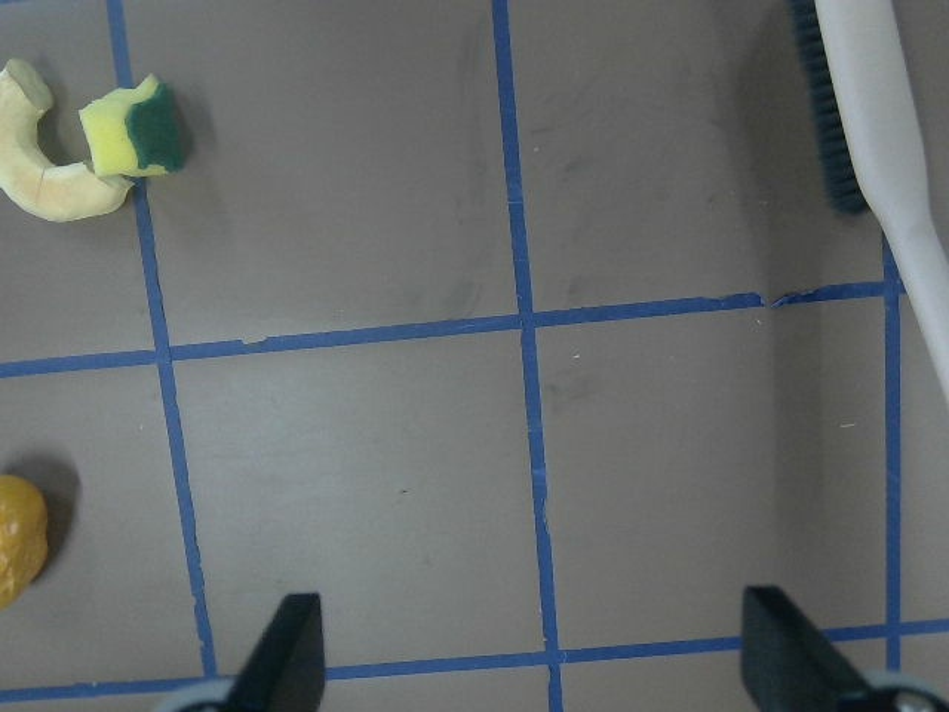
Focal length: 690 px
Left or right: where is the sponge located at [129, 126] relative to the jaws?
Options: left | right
left
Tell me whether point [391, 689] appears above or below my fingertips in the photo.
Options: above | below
below
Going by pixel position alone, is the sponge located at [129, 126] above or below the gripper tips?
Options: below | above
above
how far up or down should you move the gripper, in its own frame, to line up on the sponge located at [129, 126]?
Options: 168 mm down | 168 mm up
168 mm up
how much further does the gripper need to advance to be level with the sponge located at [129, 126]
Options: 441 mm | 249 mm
249 mm
